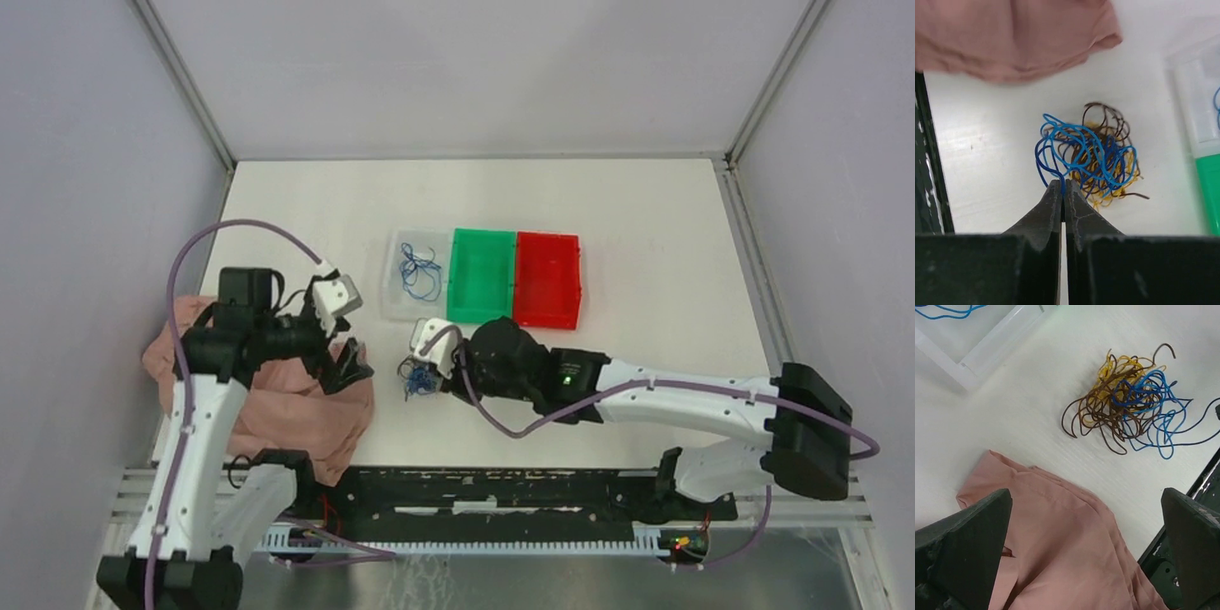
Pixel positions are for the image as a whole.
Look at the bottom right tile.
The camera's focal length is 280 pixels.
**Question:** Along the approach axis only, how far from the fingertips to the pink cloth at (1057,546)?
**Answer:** Approximately 0.037m.

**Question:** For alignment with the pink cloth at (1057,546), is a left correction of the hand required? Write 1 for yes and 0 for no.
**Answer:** 1

